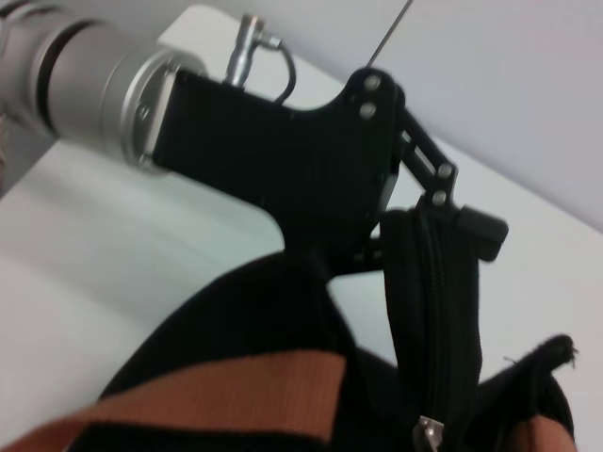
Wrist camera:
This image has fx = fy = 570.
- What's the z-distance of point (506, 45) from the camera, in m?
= 0.570
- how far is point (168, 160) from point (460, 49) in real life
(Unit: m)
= 0.455
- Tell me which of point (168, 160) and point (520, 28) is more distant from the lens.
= point (520, 28)
